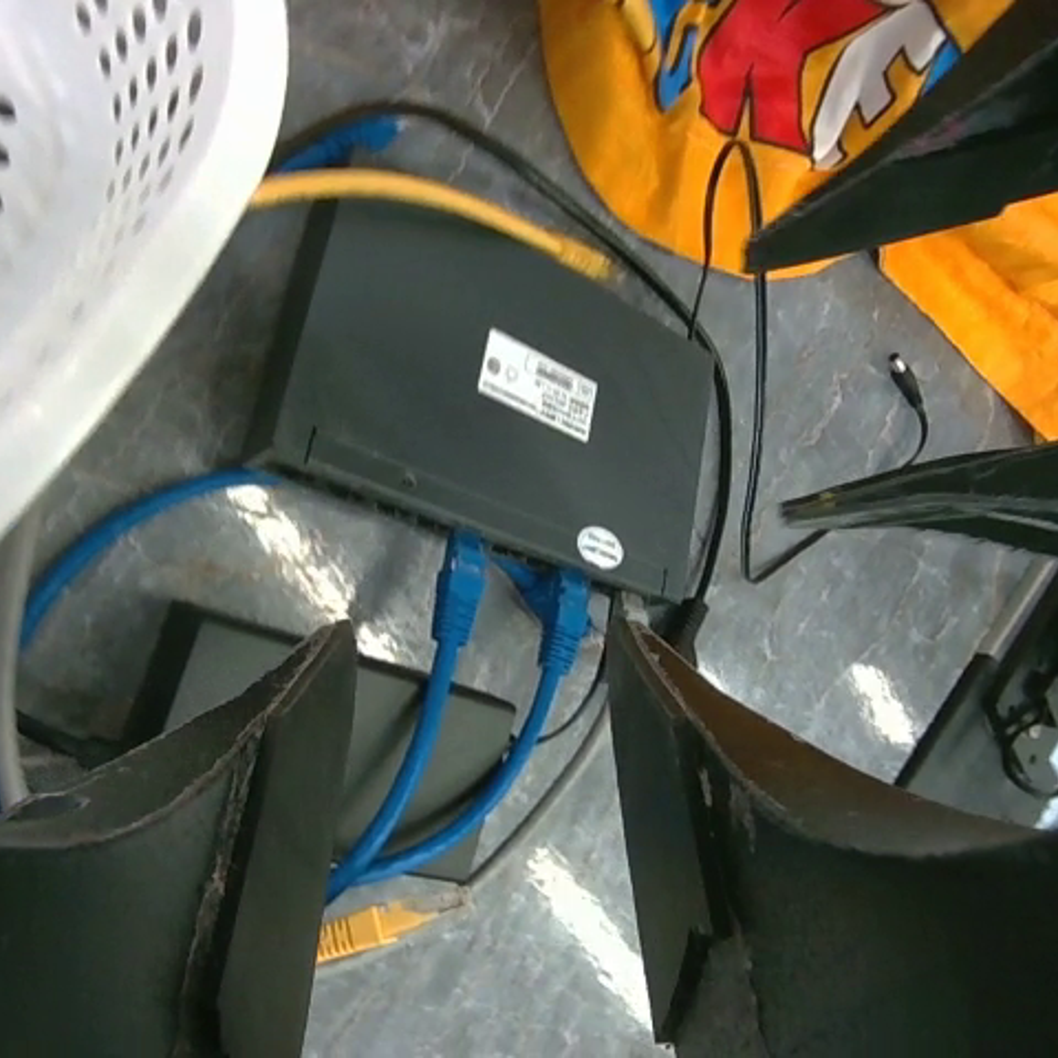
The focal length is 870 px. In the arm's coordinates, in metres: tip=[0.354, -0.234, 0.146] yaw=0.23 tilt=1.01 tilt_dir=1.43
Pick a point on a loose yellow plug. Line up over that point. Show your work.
Loose yellow plug: at (355, 937)
Spot straight below the gripper: (263, 605)
Offset right in the image: about 0.003 m
Offset up in the image: about -0.078 m
Image right, in the arm's axes = (cos(yaw), sin(yaw)) = (cos(0.23), sin(0.23)) = (0.974, 0.228)
Image up, in the arm's axes = (-sin(yaw), cos(yaw)) = (-0.228, 0.974)
Move = offset right * image right + offset up * image up = 0.003 * (0.974, 0.228) + (-0.078) * (-0.228, 0.974) = (0.021, -0.075) m
New position = tip + move = (0.354, -0.234) + (0.021, -0.075) = (0.375, -0.309) m
Length of the move = sqrt(0.021^2 + (-0.075)^2) = 0.078 m
Lined up before the move (within 0.02 m)? 0.078 >= 0.02, so no
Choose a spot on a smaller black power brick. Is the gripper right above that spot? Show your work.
Smaller black power brick: at (247, 660)
Spot straight below the gripper: (263, 605)
Offset right in the image: about -0.014 m
Offset up in the image: about -0.012 m
Image right, in the arm's axes = (cos(yaw), sin(yaw)) = (cos(0.23), sin(0.23)) = (0.974, 0.228)
Image up, in the arm's axes = (-sin(yaw), cos(yaw)) = (-0.228, 0.974)
Move = offset right * image right + offset up * image up = -0.014 * (0.974, 0.228) + (-0.012) * (-0.228, 0.974) = (-0.011, -0.015) m
New position = tip + move = (0.354, -0.234) + (-0.011, -0.015) = (0.343, -0.249) m
Length of the move = sqrt((-0.011)^2 + (-0.015)^2) = 0.019 m
Lined up (within 0.02 m)? 0.019 < 0.02, so yes
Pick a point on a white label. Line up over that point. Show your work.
White label: at (543, 386)
Spot straight below the gripper: (263, 605)
Offset right in the image: about 0.083 m
Offset up in the image: about 0.071 m
Image right, in the arm's axes = (cos(yaw), sin(yaw)) = (cos(0.23), sin(0.23)) = (0.974, 0.228)
Image up, in the arm's axes = (-sin(yaw), cos(yaw)) = (-0.228, 0.974)
Move = offset right * image right + offset up * image up = 0.083 * (0.974, 0.228) + 0.071 * (-0.228, 0.974) = (0.065, 0.088) m
New position = tip + move = (0.354, -0.234) + (0.065, 0.088) = (0.419, -0.146) m
Length of the move = sqrt(0.065^2 + 0.088^2) = 0.109 m
Lined up before the move (within 0.02 m)? 0.109 >= 0.02, so no
